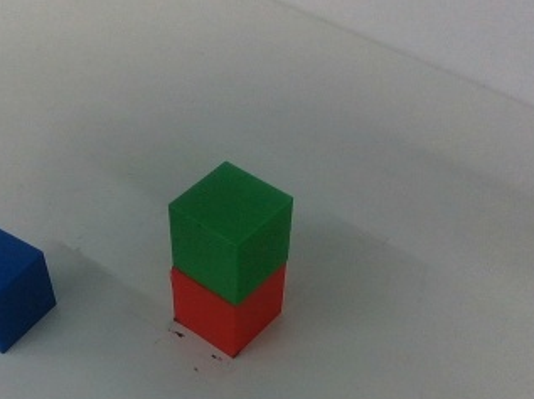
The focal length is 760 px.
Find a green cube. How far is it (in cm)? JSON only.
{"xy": [229, 218], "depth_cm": 40.7}
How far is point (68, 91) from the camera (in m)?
0.653
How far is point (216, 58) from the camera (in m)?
0.695
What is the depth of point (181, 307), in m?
0.475
